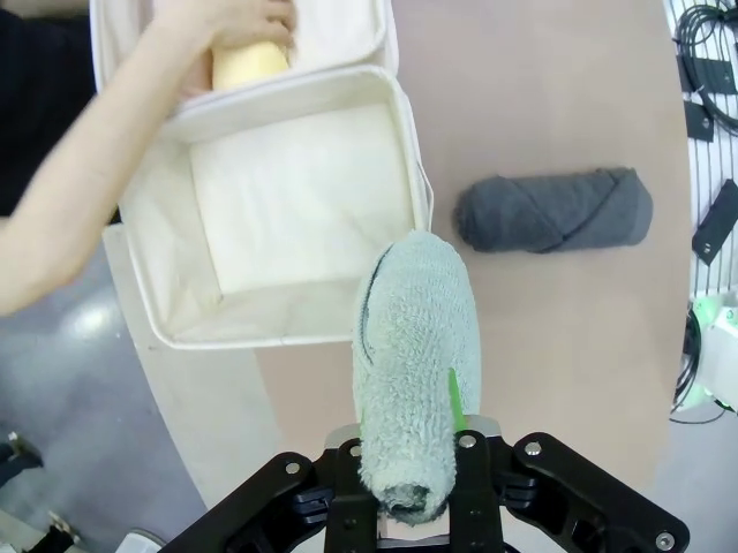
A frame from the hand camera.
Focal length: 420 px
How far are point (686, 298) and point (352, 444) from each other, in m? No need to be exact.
Approximately 0.55 metres
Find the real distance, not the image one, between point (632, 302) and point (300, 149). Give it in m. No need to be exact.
Approximately 0.45 metres
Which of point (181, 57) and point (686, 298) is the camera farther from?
Point (686, 298)
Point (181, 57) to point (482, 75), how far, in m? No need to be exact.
Approximately 0.30 metres
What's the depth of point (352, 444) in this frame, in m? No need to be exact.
Approximately 0.11 metres
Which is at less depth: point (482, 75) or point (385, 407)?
Point (385, 407)
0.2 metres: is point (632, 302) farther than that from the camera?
Yes
